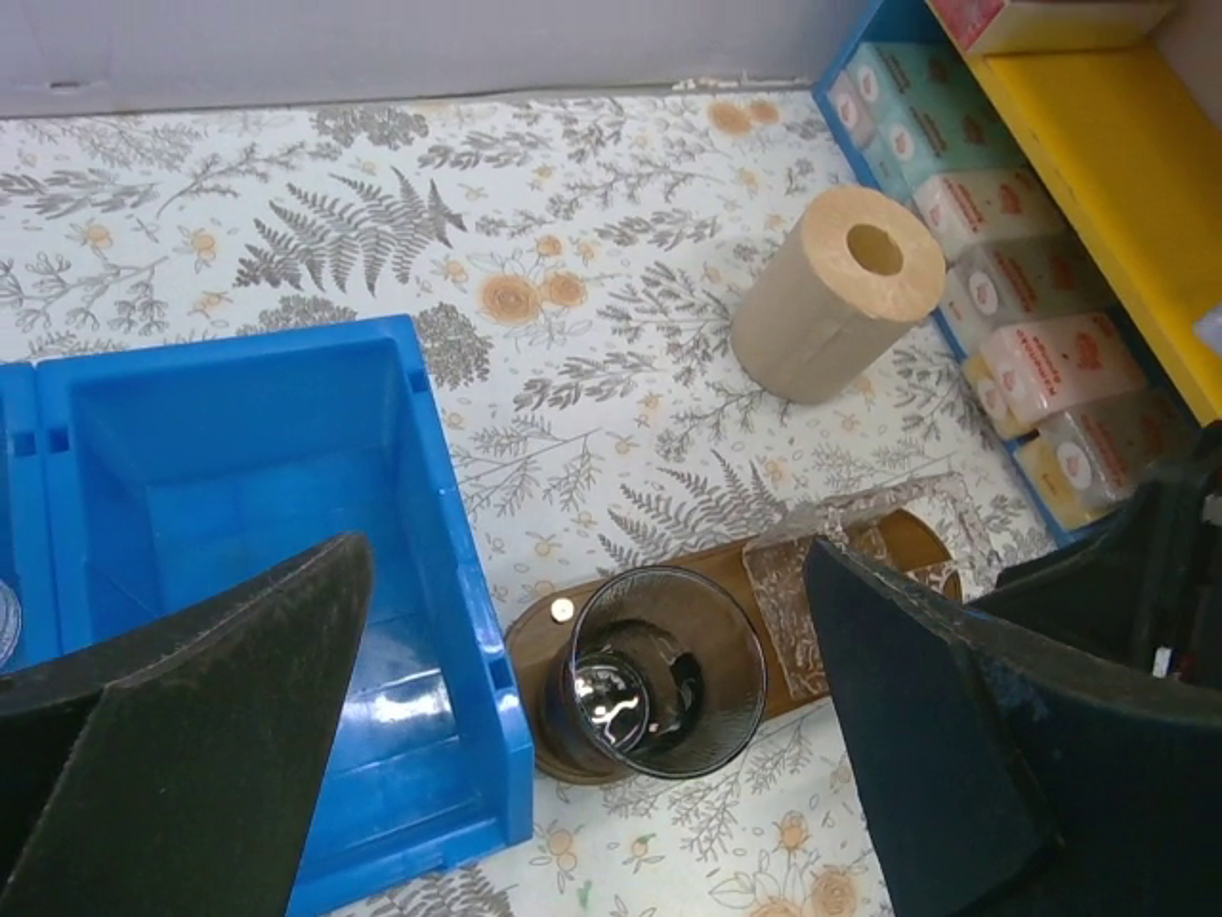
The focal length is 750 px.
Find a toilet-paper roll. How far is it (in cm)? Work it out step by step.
Position in the image: (854, 276)
Endpoints: (774, 393), (905, 209)
Size in the image = √((905 - 774)² + (393 - 209)²) = 226 px
Real size ≈ 14.6 cm
Depth = focal length × real size / size in the image = 750 × 14.6 / 226 = 48.5 cm
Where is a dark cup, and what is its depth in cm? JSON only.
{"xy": [655, 688], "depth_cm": 35.9}
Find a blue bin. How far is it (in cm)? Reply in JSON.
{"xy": [210, 459], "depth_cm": 38.6}
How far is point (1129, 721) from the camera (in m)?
0.062
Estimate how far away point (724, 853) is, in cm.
40.0
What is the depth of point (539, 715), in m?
0.381
